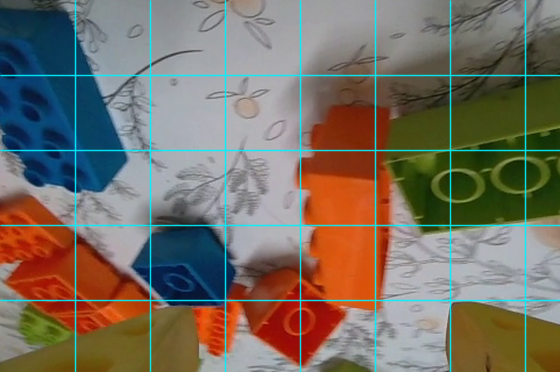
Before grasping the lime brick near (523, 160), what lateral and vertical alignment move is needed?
Right 5.5 cm, up 1.7 cm
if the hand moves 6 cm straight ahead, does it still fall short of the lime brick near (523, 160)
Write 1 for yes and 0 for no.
0
